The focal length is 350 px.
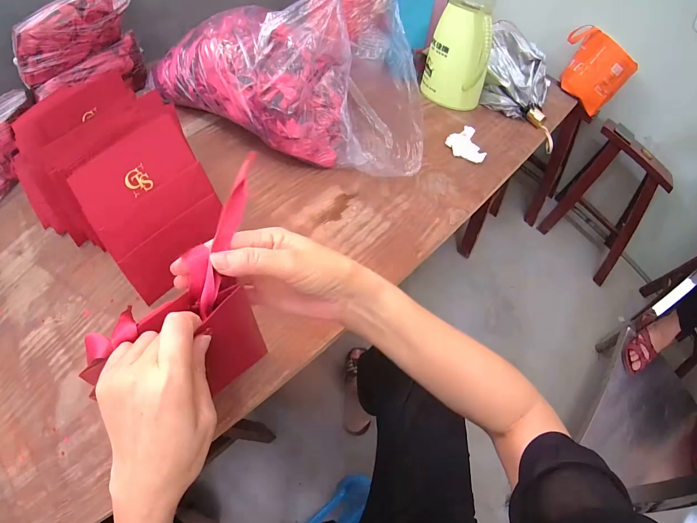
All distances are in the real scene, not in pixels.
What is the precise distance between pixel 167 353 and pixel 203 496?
0.70 meters

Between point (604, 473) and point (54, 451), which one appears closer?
point (604, 473)

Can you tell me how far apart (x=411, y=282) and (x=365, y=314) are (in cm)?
92.7

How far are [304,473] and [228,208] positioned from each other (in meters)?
0.70

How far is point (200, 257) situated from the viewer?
222mm

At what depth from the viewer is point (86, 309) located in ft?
1.11

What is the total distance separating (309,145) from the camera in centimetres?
47.4

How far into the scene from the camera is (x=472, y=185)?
0.53m

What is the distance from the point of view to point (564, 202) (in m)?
1.13

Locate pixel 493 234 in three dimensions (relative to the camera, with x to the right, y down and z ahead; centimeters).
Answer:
(51.9, -9.8, 116.5)

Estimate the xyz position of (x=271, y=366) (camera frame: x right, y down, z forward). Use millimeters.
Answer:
(-77, 106, 334)

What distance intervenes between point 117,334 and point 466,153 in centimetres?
56.6

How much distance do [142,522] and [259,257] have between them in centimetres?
19.6

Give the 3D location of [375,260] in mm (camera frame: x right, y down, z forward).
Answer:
(34, -1, 425)

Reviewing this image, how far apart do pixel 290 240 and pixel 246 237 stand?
0.04 m

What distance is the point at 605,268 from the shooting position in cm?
111.4

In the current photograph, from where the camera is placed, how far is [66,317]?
328 millimetres

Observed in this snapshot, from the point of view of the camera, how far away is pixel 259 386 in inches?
12.62

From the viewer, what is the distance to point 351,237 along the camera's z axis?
1.436ft
